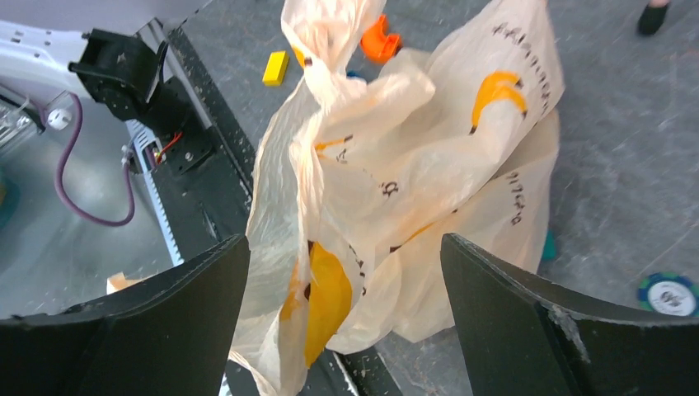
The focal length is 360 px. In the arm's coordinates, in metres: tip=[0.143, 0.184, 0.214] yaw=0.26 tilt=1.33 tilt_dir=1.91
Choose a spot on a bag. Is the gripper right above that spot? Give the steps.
Bag: pixel (404, 158)
Where the gripper would land: (401, 289)
Offset right in the picture: about 0.019 m
Offset up in the picture: about 0.063 m
Picture right, in the arm's axes = (cos(yaw), sin(yaw)) = (cos(0.26), sin(0.26)) = (0.966, 0.257)
Picture up, in the arm's axes = (-sin(yaw), cos(yaw)) = (-0.257, 0.966)
Move = offset right * picture right + offset up * picture up = 0.019 * (0.966, 0.257) + 0.063 * (-0.257, 0.966) = (0.002, 0.066) m
Target = tip + move = (0.143, 0.184) + (0.002, 0.066) = (0.145, 0.250) m
Length of the move = sqrt(0.002^2 + 0.066^2) = 0.066 m
Lined up (within 0.02 m)? 0.066 >= 0.02, so no
